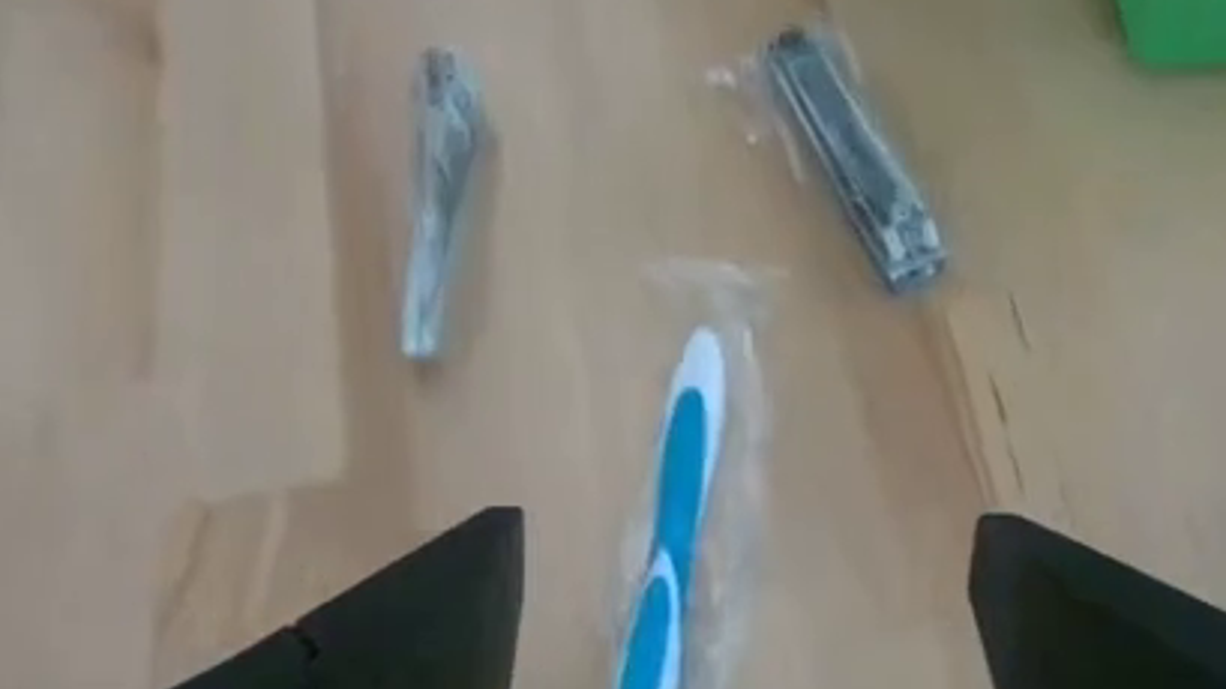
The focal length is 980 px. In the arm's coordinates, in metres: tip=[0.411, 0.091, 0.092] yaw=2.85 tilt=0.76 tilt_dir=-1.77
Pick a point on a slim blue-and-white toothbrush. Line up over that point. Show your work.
Slim blue-and-white toothbrush: pixel (660, 606)
Where the gripper would land: (764, 654)
Offset right in the picture ≈ -0.021 m
Offset up in the picture ≈ 0.009 m
Picture right, in the arm's axes = (cos(yaw), sin(yaw)) = (cos(2.85), sin(2.85)) = (-0.958, 0.287)
Picture up, in the arm's axes = (-sin(yaw), cos(yaw)) = (-0.287, -0.958)
Move = offset right × picture right + offset up × picture up = -0.021 × (-0.958, 0.287) + 0.009 × (-0.287, -0.958) = (0.018, -0.015) m
Goal = tip + move = (0.411, 0.091) + (0.018, -0.015) = (0.429, 0.076) m
Distance to move = √(0.018² + (-0.015)²) = 0.023 m
Lined up already (within 0.02 m)? 0.023 ≥ 0.02, so no
